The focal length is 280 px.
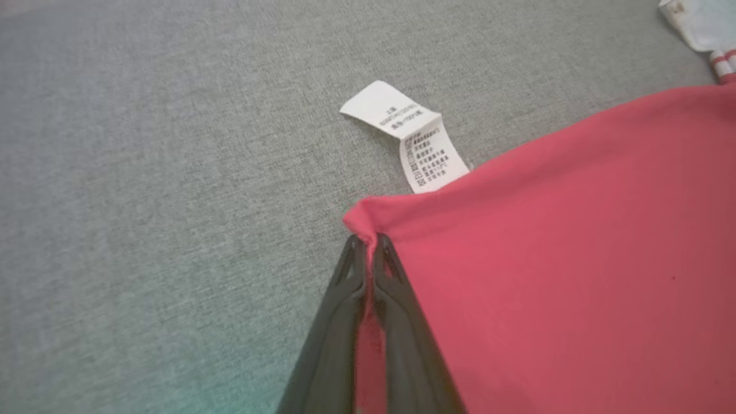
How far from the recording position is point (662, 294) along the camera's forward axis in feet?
0.36

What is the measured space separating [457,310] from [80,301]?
0.403ft

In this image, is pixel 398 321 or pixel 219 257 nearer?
pixel 398 321

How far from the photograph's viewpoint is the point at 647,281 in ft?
0.37

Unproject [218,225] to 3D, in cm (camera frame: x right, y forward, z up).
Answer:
(-5.1, 9.6, -0.2)

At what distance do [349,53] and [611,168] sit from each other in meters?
0.13

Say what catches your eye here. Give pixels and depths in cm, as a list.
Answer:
- label (414, 138): 11.2 cm
- bunched fabric (545, 258): 11.0 cm

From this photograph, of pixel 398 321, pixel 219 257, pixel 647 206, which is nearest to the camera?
pixel 398 321

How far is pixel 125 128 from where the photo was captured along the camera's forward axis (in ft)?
0.34

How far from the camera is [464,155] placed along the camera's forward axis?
0.379 ft

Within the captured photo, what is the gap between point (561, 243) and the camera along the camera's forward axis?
0.11m

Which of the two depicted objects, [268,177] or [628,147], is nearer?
[268,177]

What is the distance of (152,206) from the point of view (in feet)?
0.31

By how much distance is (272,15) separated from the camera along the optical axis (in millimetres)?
130

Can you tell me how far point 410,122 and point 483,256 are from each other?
0.193ft

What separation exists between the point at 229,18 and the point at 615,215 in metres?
0.19

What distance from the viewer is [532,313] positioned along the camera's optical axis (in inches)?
4.08

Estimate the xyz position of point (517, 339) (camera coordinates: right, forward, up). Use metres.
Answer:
(0.055, 0.101, -0.044)
